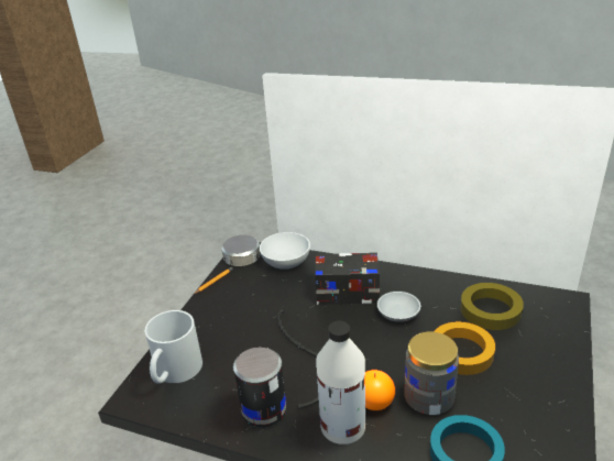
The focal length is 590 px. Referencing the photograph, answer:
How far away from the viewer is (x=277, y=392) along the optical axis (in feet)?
2.968

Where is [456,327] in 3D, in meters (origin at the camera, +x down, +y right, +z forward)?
(0.174, 0.266, 1.070)

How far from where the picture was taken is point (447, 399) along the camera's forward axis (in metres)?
0.921

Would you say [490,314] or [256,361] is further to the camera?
[490,314]

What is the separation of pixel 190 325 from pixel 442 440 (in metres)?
0.459

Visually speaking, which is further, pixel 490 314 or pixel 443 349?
pixel 490 314

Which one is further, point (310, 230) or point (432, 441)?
point (310, 230)

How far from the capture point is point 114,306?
104.51 inches

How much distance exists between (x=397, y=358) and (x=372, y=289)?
0.159 metres

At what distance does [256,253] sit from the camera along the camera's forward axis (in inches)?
51.60

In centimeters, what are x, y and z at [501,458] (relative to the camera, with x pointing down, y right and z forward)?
(32.0, 27.2, 83.9)

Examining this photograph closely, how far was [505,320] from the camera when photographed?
3.552ft

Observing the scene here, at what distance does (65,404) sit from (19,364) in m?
0.348

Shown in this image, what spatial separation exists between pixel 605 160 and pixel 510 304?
0.400 m

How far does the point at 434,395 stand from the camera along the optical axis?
908mm

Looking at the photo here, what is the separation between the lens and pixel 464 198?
1.433 metres

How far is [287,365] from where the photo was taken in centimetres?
104.4
